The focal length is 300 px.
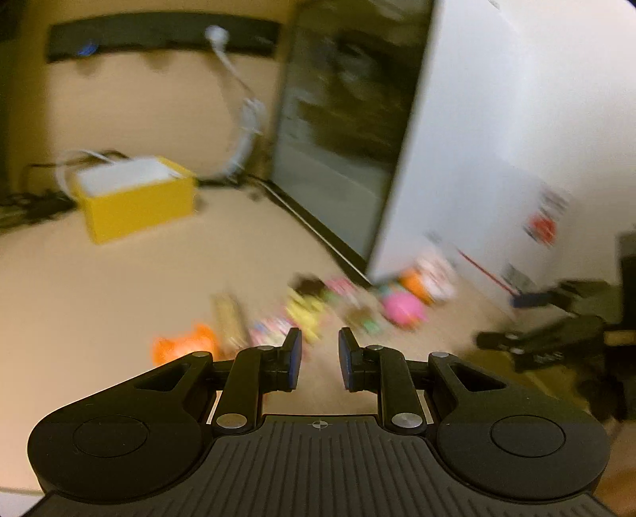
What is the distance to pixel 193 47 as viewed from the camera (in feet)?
1.51

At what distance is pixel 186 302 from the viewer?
1.066 feet

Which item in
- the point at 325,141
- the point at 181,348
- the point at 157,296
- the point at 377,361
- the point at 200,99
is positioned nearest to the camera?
the point at 377,361

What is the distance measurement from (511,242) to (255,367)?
1.484 ft

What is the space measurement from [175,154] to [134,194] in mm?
235

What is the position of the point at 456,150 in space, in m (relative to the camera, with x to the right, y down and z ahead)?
(0.182, -0.144, 0.344)

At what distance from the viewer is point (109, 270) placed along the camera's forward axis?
33.8 centimetres

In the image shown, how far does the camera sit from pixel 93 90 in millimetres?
406

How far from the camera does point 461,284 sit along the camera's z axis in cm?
46.6

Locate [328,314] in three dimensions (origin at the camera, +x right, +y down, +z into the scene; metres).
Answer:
(0.012, 0.066, 0.351)

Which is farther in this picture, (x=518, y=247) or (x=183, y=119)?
(x=183, y=119)

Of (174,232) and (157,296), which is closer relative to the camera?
(157,296)

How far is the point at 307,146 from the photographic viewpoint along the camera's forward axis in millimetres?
486

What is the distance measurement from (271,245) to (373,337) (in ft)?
0.74

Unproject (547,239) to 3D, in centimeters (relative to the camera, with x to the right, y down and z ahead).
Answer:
(33.3, -2.9, 33.7)

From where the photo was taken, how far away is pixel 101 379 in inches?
8.12

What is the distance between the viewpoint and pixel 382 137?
327mm

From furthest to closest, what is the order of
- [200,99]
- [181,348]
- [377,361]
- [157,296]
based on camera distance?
[200,99] → [157,296] → [181,348] → [377,361]

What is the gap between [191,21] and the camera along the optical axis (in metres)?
0.41

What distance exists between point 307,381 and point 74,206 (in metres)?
0.57

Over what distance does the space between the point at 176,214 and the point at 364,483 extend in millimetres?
524

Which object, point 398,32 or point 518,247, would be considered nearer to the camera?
point 398,32

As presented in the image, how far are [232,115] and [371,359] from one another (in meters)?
0.66
